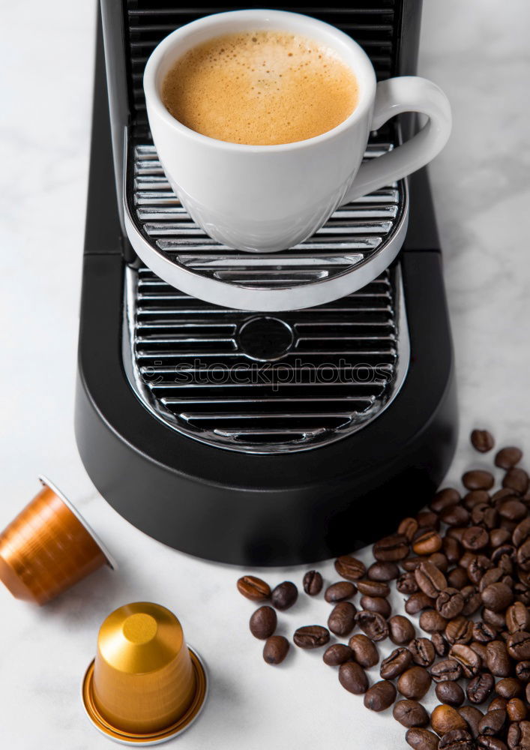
Input: Find the distance between the espresso coffee at [261, 88] and the camera. I need it in centimetres. Return JSON.
Output: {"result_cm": 48.7}
Input: What length does the cup handle at [412, 148] have (centimetres)? Return JSON.
Output: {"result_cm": 4.2}
Input: Which is the closer of the two, the chrome drip tray grate at [265, 364] or the white espresso cup at [285, 169]? Return JSON.
Output: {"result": "white espresso cup"}
Input: Give me the longest visible dimension of the espresso coffee at [261, 88]. I need it in centimetres. Return JSON.
Output: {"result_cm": 5.6}
Input: Determine whether the white espresso cup at [285, 169] is narrower than 3.3 cm. Return JSON.
Output: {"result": false}
Input: Determine the physical width of the coffee capsule at [144, 676]. I need it in centimetres. Return JSON.
Output: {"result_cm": 3.6}
